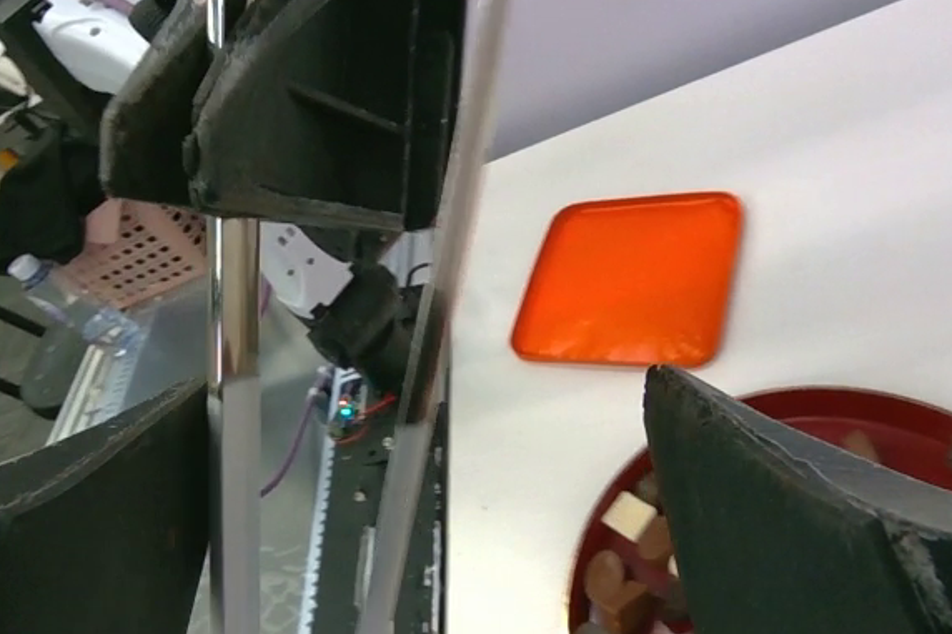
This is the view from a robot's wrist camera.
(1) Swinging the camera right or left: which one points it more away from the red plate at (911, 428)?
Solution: left
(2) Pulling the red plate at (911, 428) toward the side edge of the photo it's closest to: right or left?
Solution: right
